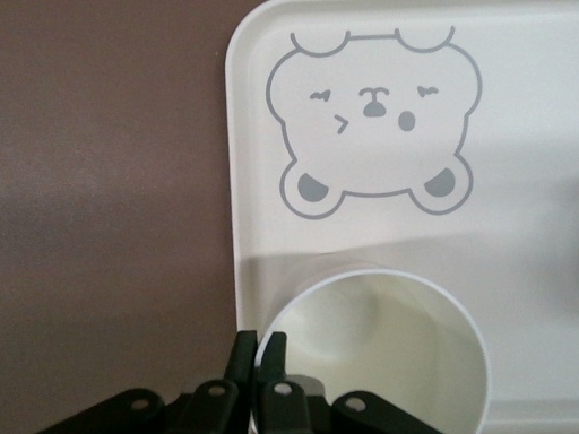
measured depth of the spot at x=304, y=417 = 4.2 inches
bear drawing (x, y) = x=372, y=116
